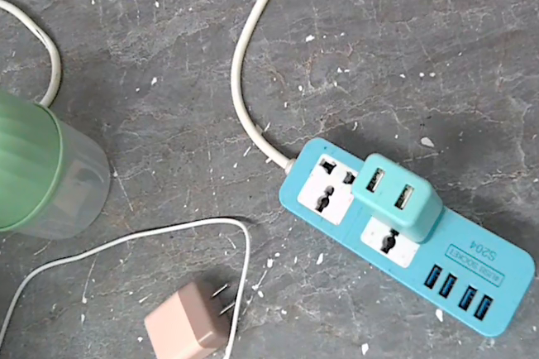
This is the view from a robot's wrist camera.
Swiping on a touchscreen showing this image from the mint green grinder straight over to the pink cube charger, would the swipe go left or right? Right
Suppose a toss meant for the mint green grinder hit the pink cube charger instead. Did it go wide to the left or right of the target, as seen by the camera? Right
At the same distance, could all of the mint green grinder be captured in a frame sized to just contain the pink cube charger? No
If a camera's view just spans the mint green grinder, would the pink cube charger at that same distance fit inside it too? Yes
